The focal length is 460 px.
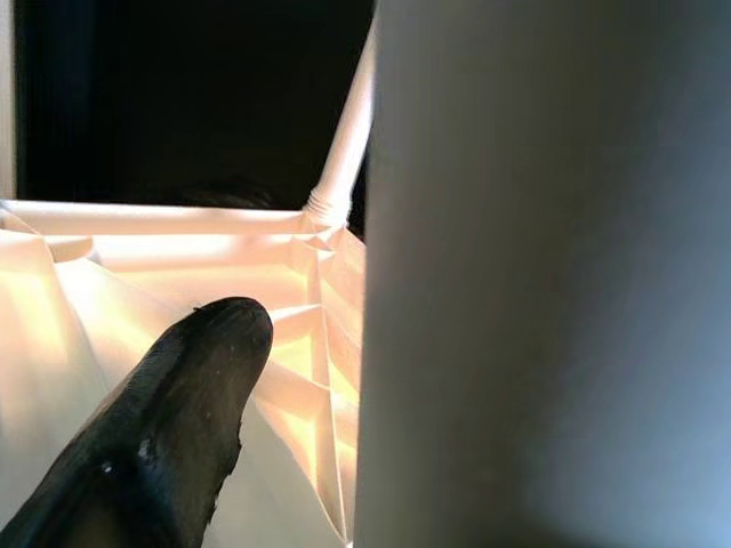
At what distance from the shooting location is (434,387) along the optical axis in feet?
0.182

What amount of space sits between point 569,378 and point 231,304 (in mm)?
69

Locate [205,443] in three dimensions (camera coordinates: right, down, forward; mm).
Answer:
(-24, 26, 67)

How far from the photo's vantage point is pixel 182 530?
0.201 ft

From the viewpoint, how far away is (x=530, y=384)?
4.8cm

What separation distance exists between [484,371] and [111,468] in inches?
1.79

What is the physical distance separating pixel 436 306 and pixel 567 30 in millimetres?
31

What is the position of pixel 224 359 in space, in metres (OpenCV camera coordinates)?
(-0.024, 0.015, 0.077)

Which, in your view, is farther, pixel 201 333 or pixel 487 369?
pixel 201 333

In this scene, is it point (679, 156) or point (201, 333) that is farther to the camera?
point (201, 333)

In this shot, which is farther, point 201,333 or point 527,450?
point 201,333

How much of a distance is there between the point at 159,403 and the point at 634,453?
0.056 metres

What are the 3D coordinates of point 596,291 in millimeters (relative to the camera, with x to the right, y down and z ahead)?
(22, 2, 44)

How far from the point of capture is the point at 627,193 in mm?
41

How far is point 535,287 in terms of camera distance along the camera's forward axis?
0.046 m

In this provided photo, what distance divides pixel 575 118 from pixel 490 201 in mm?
11

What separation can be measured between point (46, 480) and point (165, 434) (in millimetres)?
15

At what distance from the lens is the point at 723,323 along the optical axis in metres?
0.041

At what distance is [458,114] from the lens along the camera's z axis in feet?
0.165

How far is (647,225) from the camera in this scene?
4.1cm

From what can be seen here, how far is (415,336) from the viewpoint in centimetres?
5.8
